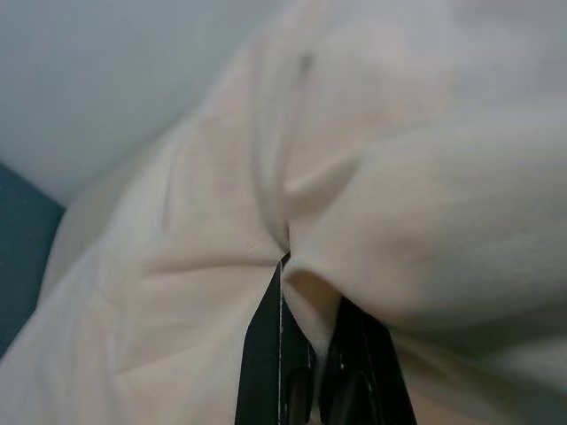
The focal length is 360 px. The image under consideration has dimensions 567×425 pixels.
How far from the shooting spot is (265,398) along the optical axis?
0.062 m

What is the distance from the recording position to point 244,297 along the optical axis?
90 millimetres

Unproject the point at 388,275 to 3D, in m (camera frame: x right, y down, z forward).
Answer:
(0.019, 0.012, 0.068)

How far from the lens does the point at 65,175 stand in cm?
82.2

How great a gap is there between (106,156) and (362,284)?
2.873ft

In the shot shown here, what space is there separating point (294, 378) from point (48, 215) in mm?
904

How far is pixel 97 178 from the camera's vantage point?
82.7cm

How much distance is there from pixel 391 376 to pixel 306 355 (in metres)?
0.016

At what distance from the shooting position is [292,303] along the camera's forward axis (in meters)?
0.072

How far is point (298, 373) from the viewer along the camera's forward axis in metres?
0.067

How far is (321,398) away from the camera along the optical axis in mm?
70

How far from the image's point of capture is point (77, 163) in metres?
0.817

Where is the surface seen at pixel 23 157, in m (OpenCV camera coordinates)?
(-0.579, -0.119, 0.791)

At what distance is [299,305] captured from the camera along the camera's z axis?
72 mm

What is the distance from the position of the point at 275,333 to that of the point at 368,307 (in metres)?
0.019

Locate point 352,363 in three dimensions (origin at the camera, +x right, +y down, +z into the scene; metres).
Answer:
(0.012, 0.029, 0.068)
